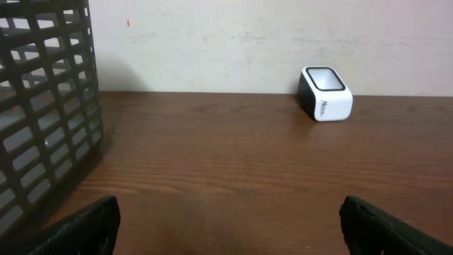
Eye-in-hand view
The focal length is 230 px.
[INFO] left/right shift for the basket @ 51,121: Left 20.3 centimetres
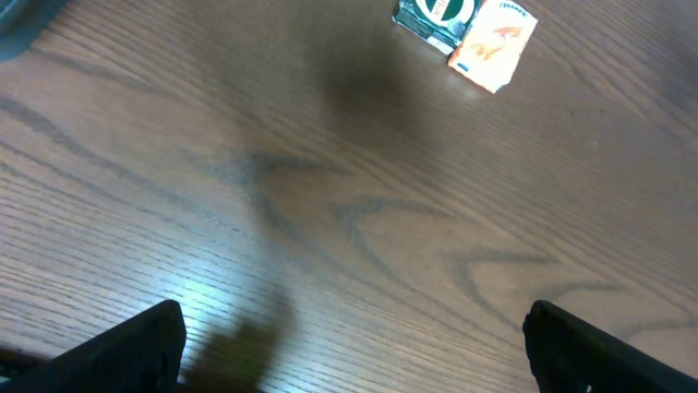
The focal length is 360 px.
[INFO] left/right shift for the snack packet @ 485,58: Right 11.4 centimetres
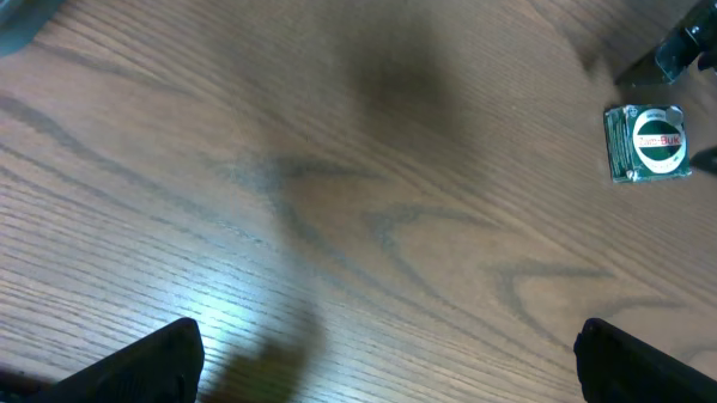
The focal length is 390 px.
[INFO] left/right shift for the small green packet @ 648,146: Right 22.4 centimetres
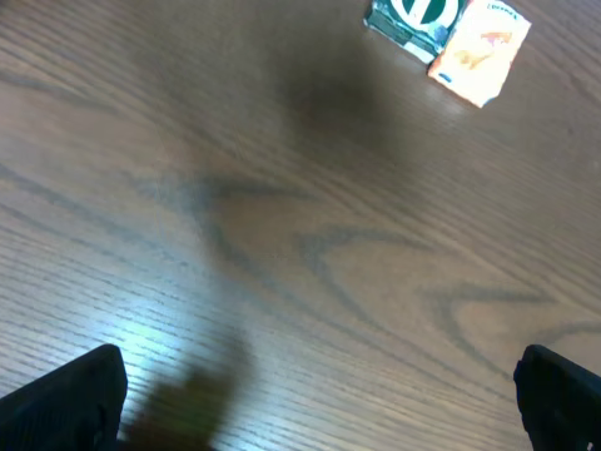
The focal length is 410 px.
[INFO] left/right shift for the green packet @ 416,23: Right 7.2 centimetres
